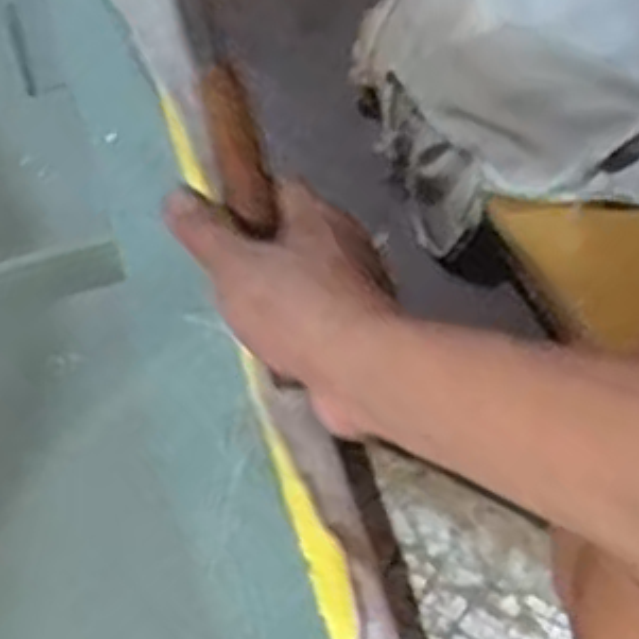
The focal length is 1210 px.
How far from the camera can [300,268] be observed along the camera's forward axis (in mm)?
488

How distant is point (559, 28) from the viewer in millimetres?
1512

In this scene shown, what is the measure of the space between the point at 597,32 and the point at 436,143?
243mm

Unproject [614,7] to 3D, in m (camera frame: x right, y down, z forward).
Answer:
(0.350, -0.367, 1.452)

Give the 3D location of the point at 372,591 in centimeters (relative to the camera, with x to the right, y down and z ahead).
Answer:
(2.3, 11.9, 51.9)

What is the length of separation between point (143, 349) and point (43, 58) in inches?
7.78

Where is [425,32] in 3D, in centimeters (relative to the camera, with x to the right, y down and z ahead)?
(12.8, -34.1, 147.9)

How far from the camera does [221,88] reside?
1.766 feet

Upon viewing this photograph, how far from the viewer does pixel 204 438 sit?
572 mm

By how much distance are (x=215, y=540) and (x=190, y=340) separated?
0.103 meters

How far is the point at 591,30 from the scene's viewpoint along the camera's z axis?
147.2 cm

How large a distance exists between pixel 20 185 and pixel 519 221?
816 mm

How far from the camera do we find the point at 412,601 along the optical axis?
57.3 cm

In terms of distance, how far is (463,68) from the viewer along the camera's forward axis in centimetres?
144.8

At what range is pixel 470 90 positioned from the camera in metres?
1.428

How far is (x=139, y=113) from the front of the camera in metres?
0.657

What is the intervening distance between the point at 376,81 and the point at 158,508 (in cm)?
104.0
